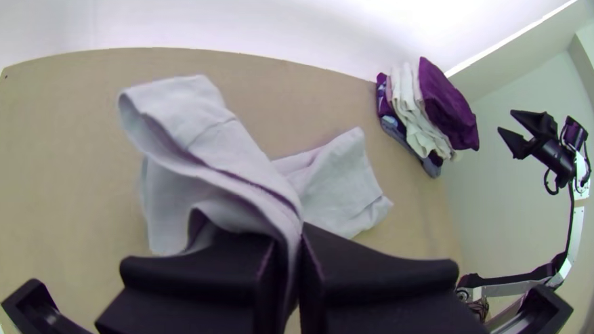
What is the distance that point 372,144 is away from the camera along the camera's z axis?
0.540 m

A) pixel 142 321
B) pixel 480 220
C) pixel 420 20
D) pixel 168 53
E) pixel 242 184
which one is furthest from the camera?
pixel 480 220

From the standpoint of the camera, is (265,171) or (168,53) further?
(168,53)

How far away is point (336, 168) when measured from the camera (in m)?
0.390

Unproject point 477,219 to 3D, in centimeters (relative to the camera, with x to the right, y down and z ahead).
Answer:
(135.9, 39.1, 134.0)

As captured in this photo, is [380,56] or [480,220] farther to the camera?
[480,220]

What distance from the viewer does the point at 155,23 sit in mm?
324

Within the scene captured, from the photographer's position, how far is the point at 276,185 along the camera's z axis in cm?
9.4

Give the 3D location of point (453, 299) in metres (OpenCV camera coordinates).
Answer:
(0.035, 0.029, 0.037)

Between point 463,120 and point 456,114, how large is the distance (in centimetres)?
5.0

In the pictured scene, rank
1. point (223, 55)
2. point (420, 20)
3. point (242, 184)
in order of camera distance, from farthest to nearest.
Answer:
point (420, 20), point (223, 55), point (242, 184)

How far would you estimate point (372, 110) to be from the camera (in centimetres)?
59.5

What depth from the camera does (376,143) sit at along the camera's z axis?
1.811 feet

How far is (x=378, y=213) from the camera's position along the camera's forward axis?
0.434 metres

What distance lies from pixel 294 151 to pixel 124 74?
0.316m

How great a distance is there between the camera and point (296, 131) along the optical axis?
419 mm

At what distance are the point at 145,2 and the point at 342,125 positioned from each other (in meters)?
0.474

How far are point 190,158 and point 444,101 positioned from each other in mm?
612

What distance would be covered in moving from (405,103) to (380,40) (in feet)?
0.670

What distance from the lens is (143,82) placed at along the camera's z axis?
0.285 metres

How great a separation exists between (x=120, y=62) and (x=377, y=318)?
0.425m

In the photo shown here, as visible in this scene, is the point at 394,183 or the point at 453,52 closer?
the point at 394,183

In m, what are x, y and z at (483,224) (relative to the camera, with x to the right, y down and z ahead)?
(1.390, 0.425, 1.281)
